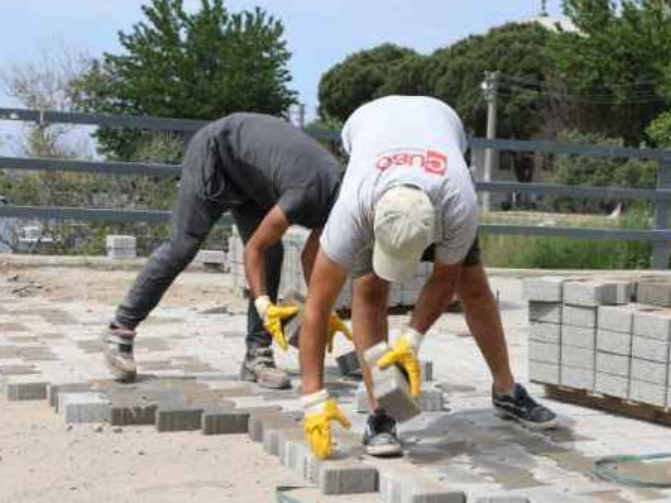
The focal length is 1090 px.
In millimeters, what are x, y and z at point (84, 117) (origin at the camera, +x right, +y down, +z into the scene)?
(-2390, -1274, 10575)

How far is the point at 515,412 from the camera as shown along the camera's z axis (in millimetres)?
4810

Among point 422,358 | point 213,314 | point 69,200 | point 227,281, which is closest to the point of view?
point 422,358

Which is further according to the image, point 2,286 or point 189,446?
point 2,286

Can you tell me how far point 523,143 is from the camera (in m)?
12.4

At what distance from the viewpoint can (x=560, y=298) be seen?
529 cm

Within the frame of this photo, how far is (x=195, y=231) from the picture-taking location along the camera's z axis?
5.57 metres

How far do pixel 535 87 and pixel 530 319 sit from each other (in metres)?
36.2

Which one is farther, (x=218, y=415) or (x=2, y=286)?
(x=2, y=286)

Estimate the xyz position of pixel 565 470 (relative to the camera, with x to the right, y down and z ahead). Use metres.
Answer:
(0.87, 0.83, 4.11)

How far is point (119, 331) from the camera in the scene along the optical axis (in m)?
5.54

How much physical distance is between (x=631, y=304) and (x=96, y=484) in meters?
2.62

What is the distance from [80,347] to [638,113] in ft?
95.7

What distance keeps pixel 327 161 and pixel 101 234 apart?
740 centimetres

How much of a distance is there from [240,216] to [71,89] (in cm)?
1881

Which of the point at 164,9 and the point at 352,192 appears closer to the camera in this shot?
the point at 352,192

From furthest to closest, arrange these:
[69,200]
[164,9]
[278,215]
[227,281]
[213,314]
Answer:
[164,9] → [69,200] → [227,281] → [213,314] → [278,215]

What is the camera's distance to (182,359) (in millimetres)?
6459

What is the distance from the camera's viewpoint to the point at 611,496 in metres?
3.68

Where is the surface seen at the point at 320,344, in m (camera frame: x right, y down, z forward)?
(-0.06, 0.37, 4.32)

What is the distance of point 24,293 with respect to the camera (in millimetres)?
9627

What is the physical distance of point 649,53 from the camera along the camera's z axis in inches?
1191

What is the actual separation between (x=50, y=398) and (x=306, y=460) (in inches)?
68.0
